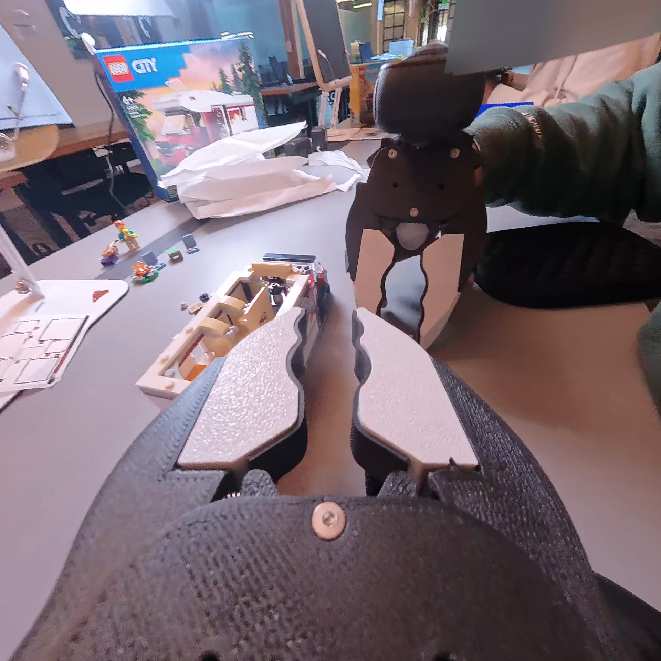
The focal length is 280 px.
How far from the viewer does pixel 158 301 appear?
322 mm

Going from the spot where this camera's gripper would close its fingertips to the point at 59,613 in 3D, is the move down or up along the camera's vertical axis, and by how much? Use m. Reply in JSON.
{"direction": "down", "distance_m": 0.052}

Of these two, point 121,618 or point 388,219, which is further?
point 388,219

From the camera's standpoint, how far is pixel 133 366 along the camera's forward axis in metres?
0.252

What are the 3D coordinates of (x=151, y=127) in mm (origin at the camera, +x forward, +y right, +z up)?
(501, -324, 367)

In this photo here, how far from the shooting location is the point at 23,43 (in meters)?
2.856

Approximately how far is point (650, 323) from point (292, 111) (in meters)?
4.194

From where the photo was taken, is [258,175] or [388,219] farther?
[258,175]

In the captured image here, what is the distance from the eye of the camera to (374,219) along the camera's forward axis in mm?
208

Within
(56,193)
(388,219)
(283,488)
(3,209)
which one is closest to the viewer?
(283,488)

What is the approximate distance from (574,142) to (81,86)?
5.055 m

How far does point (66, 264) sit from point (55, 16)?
459.8cm

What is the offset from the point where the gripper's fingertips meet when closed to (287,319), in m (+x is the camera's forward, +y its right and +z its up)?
(-0.029, -0.018, -0.005)

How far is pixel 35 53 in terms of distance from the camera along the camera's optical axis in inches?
115.08

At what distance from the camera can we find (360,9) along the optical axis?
4.777m

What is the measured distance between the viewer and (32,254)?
57.08 inches

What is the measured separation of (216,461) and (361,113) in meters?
1.513

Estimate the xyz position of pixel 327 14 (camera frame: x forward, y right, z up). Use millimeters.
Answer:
(894, -11, 1018)

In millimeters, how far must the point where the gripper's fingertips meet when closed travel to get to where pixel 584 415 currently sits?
183

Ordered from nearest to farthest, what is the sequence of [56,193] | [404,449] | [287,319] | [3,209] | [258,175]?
[404,449]
[287,319]
[258,175]
[56,193]
[3,209]

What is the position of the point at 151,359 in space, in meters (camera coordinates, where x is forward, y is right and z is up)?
(0.256, -0.165, -0.027)

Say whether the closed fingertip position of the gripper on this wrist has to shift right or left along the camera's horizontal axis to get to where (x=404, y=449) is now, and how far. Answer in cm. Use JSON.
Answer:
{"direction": "right", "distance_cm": 1.8}

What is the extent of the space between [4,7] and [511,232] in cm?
520.1

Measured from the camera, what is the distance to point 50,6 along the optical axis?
8.892 ft

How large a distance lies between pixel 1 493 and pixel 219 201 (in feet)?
1.540

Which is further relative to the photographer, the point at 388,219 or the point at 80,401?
the point at 80,401

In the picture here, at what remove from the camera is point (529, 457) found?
65 millimetres
